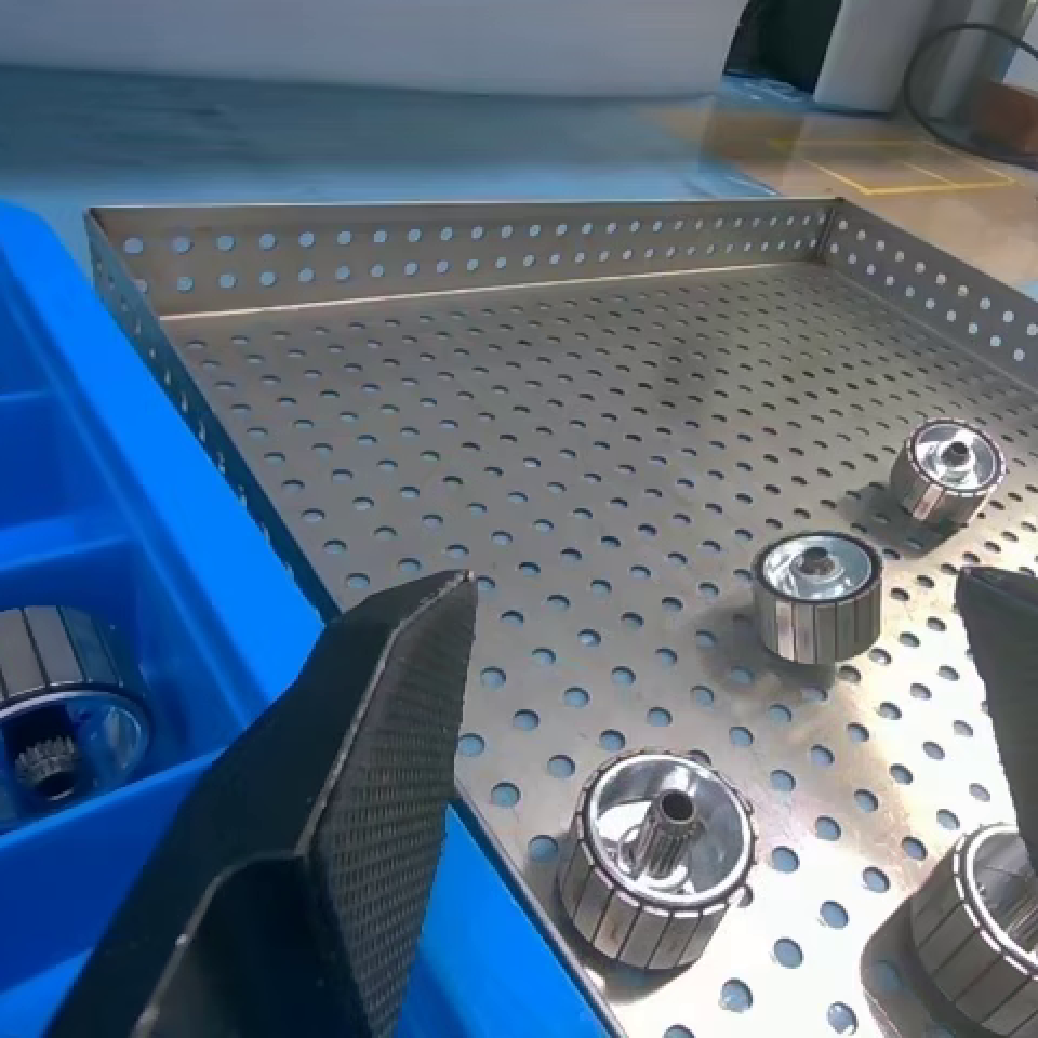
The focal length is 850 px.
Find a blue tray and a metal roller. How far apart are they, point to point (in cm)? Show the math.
Blue tray: pixel (139, 561), depth ≈ 15.3 cm
Metal roller: pixel (658, 859), depth ≈ 15.7 cm
Offset across the image ≈ 11.0 cm
Depth offset = 15.7 − 15.3 = 0.4 cm
Distance = √(offset across the image² + depth offset²) = √(11.0² + 0.4²) = 11.0 cm
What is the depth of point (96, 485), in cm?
16.8
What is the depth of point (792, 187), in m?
0.641
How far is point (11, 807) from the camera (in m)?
0.137
